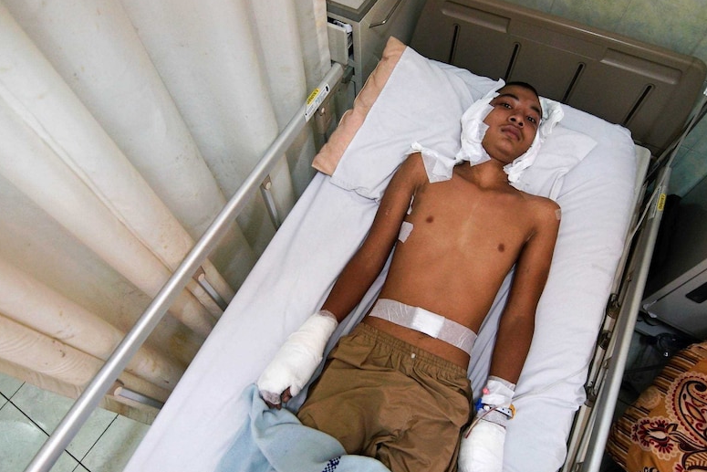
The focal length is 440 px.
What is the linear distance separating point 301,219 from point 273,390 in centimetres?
66

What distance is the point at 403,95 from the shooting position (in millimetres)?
1745

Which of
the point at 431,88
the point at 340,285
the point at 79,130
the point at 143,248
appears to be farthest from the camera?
the point at 431,88

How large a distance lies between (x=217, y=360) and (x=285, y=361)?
0.81 feet

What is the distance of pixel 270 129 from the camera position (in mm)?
1407

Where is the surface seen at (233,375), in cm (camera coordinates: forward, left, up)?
(134, 36, -42)

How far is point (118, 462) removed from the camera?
1.90 metres

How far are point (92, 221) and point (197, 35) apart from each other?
1.68ft

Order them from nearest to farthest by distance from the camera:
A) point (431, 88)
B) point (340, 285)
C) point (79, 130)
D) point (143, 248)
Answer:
point (79, 130) < point (143, 248) < point (340, 285) < point (431, 88)

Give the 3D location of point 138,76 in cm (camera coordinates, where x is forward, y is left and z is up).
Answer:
(93, 45, 34)

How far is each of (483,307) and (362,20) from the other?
1101 mm

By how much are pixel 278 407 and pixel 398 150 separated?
103cm

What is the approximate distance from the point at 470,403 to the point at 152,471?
36.1 inches

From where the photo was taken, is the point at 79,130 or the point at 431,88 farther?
the point at 431,88

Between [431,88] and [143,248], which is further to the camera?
[431,88]

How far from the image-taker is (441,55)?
2.03 m

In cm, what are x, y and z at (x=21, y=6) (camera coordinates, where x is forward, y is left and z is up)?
(71, 53, 37)

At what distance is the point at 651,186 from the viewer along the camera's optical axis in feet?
6.20

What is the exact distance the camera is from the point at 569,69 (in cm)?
181

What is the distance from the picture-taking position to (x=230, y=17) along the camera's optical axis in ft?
3.48

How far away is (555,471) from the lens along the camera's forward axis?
4.12ft

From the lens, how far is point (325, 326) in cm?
136
